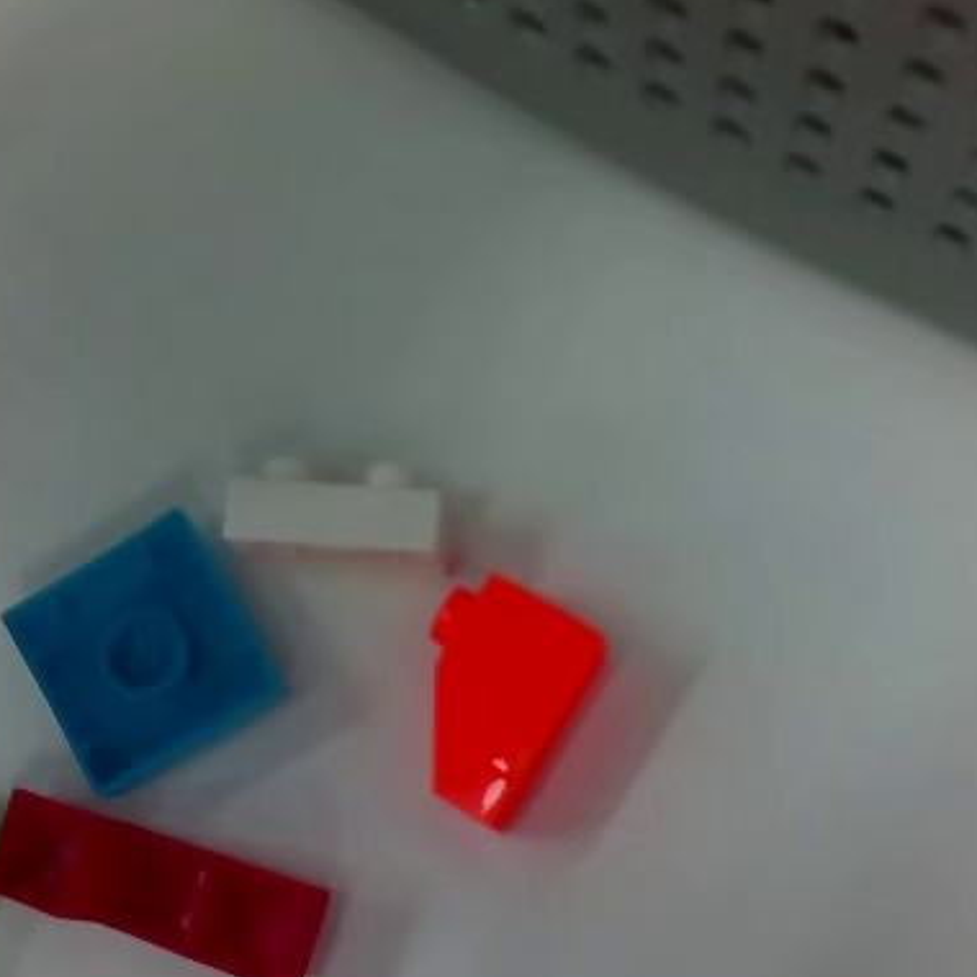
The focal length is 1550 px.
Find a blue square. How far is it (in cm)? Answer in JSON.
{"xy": [147, 654], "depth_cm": 23.0}
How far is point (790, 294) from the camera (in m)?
0.236
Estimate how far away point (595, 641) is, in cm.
21.9
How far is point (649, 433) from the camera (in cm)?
23.6
